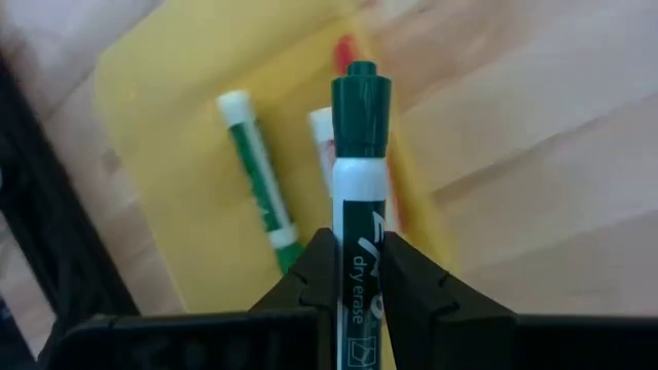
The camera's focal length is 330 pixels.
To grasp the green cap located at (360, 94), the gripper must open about 16 millimeters.
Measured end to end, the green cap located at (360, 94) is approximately 27 millimeters.
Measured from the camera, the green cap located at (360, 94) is 89 millimeters away.
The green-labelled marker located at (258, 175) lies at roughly 191 millimeters from the camera.
